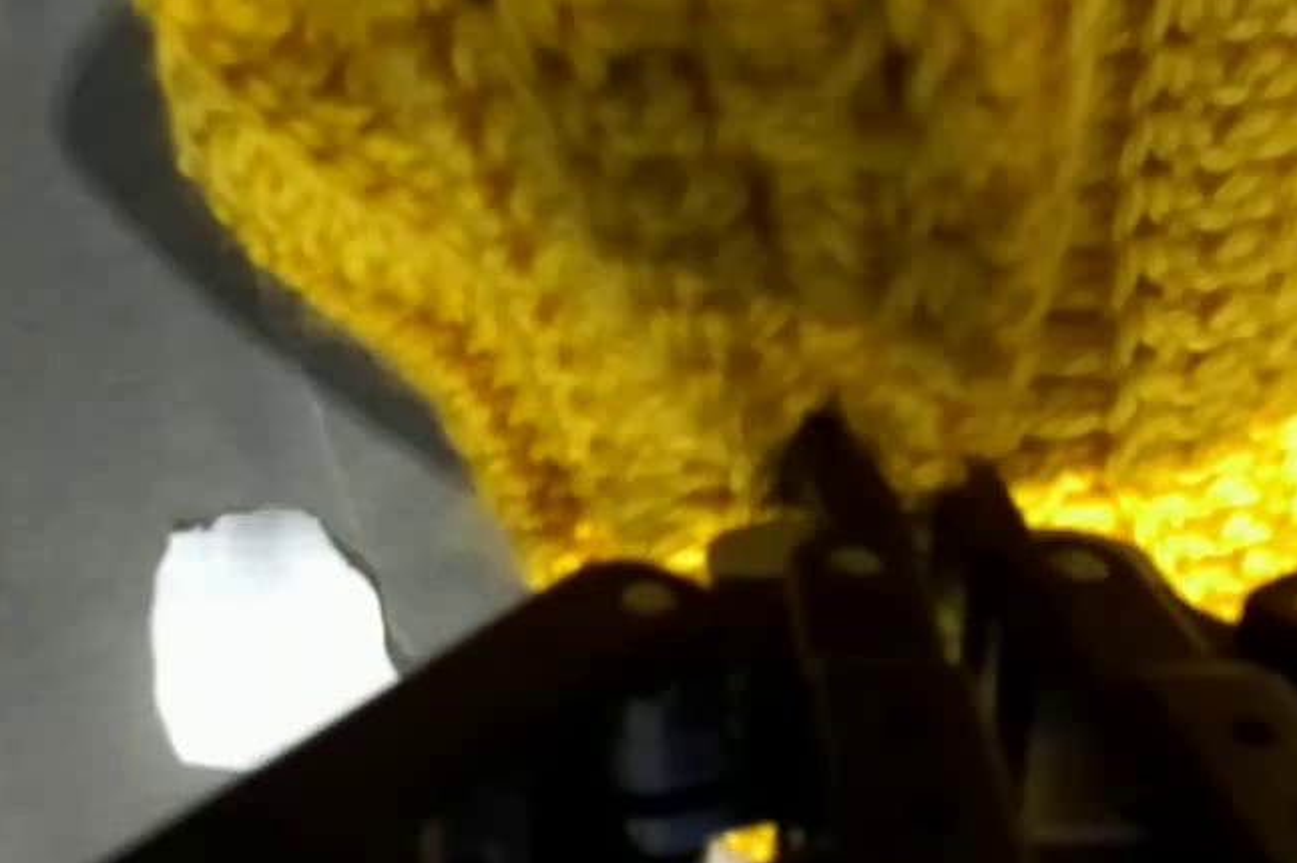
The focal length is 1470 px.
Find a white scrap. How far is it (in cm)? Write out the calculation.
Pixel: (266, 641)
Endpoints: (154, 669), (379, 594)
Span in the image = sqrt((379 - 154)**2 + (669 - 594)**2) = 237 px
True span ~ 3.5 cm
Depth = focal length * true span / span in the image = 1470 * 3.5 / 237 = 21.7 cm
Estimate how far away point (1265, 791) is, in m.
0.091
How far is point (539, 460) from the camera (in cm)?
16.0
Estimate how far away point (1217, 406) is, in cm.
16.6
